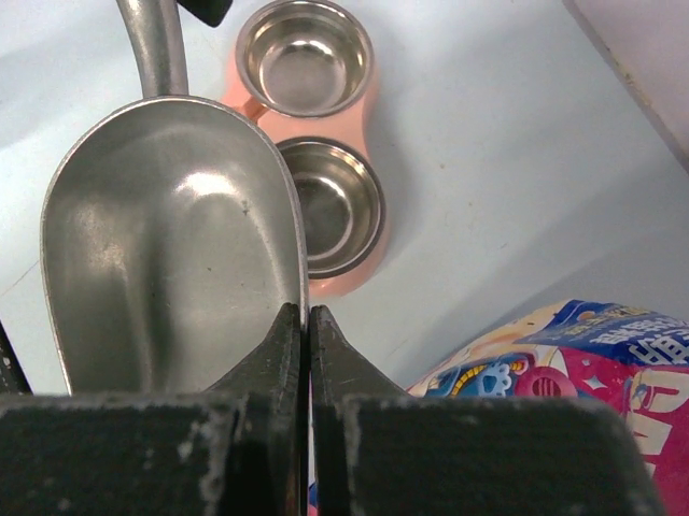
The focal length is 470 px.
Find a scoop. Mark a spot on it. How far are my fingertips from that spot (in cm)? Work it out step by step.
Where the fingertips would meet: at (305, 314), depth ≈ 14.9 cm
Scoop: at (171, 238), depth ≈ 16.1 cm
Ahead = object depth - fingertip depth = 16.1 - 14.9 = 1.2 cm
Right of the fingertips ≈ -4.7 cm
Down from the fingertips ≈ -2.5 cm
Total distance = √(ahead² + right² + down²) = √(1.2² + (-4.7)² + (-2.5)²) = 5.5 cm
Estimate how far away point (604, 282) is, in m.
0.48
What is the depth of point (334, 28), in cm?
46.8
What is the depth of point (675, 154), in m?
0.52
